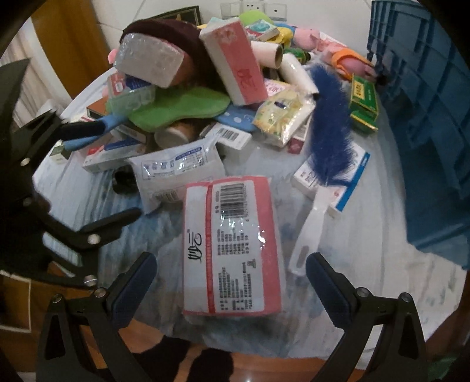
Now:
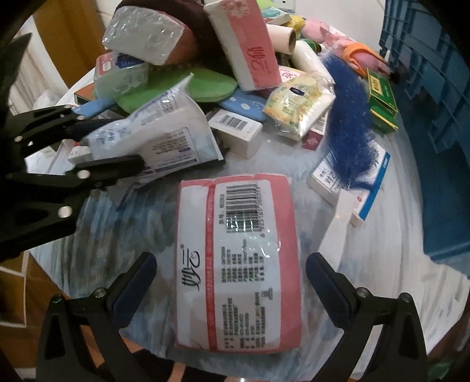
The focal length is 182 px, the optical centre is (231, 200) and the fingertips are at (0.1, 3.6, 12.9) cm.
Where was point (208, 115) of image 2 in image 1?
[206, 128]
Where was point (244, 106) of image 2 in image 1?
[237, 119]
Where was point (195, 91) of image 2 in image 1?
[195, 108]
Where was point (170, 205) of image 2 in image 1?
[178, 203]
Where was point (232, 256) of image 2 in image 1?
[225, 235]
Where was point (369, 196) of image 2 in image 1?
[346, 191]
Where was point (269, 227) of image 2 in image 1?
[252, 215]
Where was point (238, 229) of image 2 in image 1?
[229, 216]
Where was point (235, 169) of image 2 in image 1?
[230, 172]
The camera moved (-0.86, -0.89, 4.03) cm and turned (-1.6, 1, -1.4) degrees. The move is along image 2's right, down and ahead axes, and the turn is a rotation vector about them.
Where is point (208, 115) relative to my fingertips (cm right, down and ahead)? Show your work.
Same point in image 1: (206, 128)
Lens distortion: small
With the camera's turn undone = (206, 128) rotated by (1.6, -1, 1.4) degrees = (204, 121)
Shift in y = 121 − 115 = 6 px, too small to triangulate
Estimated depth ≈ 18.3 cm
Right of the camera ≈ -2.5 cm
Down from the camera ≈ -9.4 cm
Offset = (right, down, depth) − fingertips = (-2.5, -9.4, 18.3) − (0.1, 3.6, 12.9) = (-2.6, -13.0, 5.4) cm
Between the fingers? no
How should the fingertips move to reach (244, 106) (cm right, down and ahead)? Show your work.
Same point in image 1: (237, 119)
Lens distortion: too large to triangulate
Estimated depth ≈ 18.7 cm
Right of the camera ≈ 1.5 cm
Down from the camera ≈ -10.8 cm
Offset = (right, down, depth) − fingertips = (1.5, -10.8, 18.7) − (0.1, 3.6, 12.9) = (1.4, -14.4, 5.8) cm
Between the fingers? no
